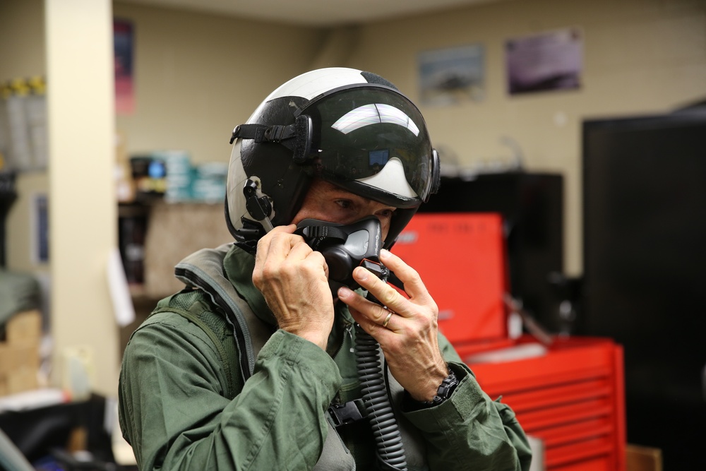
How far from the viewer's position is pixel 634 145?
3406mm

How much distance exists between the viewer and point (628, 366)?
333cm

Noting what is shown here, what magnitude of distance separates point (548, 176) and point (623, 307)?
2199mm

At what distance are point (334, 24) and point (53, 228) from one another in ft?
13.6

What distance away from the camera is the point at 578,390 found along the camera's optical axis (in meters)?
2.44

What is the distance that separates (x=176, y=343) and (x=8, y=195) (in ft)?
10.2

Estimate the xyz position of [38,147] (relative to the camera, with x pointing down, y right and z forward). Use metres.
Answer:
(-0.44, -1.60, 3.68)

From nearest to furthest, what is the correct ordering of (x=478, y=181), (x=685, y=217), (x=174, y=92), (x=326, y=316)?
1. (x=326, y=316)
2. (x=685, y=217)
3. (x=478, y=181)
4. (x=174, y=92)

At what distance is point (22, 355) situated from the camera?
3.51m

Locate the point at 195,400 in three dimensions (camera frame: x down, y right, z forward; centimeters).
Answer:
(24, -23, 106)

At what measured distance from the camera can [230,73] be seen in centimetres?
653

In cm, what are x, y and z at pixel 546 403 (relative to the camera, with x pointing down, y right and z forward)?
(54, 63, 234)

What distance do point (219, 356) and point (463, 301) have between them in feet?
4.48

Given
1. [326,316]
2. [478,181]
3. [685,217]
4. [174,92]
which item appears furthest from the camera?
[174,92]

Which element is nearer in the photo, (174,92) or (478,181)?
(478,181)

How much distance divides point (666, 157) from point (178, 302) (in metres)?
2.74

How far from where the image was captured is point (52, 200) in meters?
3.35

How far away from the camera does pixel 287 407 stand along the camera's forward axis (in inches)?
39.8

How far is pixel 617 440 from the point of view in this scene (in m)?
2.51

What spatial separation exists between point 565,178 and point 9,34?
397 centimetres

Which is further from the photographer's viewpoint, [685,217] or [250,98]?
[250,98]

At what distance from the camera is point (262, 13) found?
6336 mm

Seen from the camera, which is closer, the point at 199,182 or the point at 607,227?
the point at 607,227
